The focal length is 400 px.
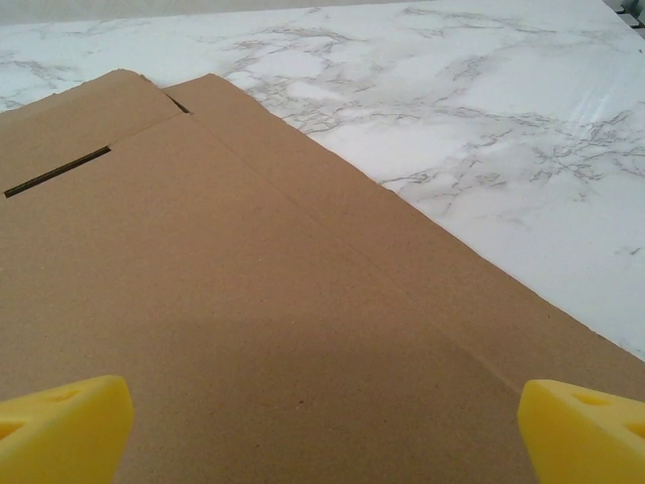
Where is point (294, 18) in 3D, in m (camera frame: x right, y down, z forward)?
(-0.025, -0.204, 0.354)

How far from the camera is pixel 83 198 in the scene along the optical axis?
0.731ft

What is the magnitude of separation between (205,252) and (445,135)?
0.158 metres

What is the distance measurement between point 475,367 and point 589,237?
0.094 metres

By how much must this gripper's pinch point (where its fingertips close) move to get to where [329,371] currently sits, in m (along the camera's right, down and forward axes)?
(0.002, 0.013, 0.062)

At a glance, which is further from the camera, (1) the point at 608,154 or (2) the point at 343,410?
(1) the point at 608,154

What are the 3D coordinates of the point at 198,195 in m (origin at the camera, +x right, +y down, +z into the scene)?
(-0.069, -0.028, 0.221)

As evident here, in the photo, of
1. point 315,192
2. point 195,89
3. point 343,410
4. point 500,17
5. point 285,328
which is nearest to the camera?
point 343,410

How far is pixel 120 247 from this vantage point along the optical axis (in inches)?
7.89

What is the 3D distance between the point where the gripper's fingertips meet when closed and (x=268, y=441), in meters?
0.061

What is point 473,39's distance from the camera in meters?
0.315

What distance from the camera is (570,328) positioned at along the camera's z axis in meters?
0.162

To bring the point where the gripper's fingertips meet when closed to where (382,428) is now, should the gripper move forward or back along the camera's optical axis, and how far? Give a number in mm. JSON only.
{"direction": "forward", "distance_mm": 48}

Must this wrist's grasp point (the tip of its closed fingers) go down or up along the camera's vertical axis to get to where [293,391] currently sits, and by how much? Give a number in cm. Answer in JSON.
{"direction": "down", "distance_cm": 2.0}

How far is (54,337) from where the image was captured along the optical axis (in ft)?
0.562

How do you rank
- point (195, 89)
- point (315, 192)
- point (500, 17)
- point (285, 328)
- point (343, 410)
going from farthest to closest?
point (500, 17), point (195, 89), point (315, 192), point (285, 328), point (343, 410)

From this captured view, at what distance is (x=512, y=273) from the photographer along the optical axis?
18.0cm

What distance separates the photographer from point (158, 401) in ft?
0.498

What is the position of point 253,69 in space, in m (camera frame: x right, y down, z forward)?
(-0.053, -0.135, 0.303)

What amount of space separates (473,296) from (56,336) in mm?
183

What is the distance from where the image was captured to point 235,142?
248 mm

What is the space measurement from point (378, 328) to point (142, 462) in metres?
0.100

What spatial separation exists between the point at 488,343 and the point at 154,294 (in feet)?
0.482

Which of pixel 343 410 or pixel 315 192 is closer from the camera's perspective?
pixel 343 410

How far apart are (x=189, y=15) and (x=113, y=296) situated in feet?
1.002

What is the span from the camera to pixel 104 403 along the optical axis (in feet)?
0.276
